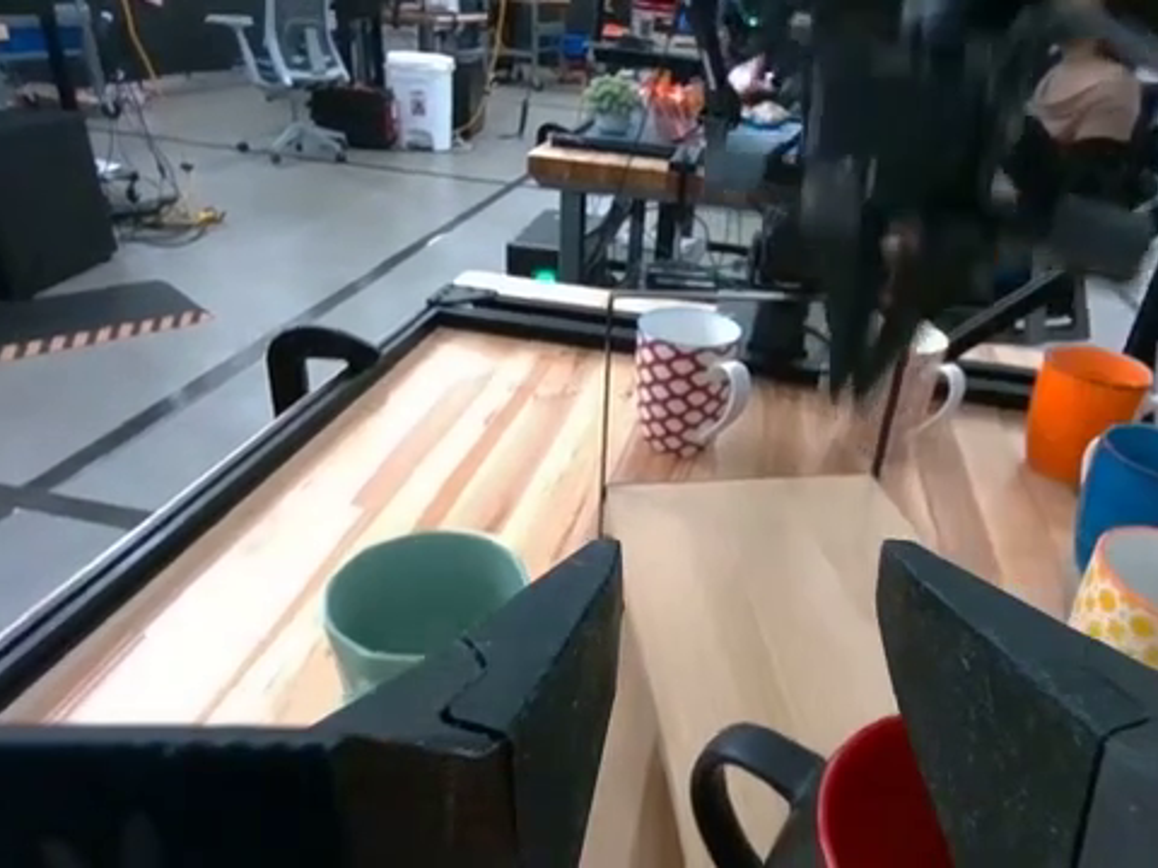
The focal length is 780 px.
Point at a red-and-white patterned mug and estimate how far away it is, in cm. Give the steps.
Location: (693, 377)
Edges: (694, 309), (694, 454)
Span in pixels = 454 - 309 = 145 px
Actual span ~ 12.1 cm
Depth = focal length * actual span / span in pixels = 780 * 12.1 / 145 = 65.1 cm
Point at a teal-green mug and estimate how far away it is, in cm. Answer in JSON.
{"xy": [425, 582], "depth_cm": 38.9}
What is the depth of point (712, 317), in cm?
66.6
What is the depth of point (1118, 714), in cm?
6.1
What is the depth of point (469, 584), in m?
0.39
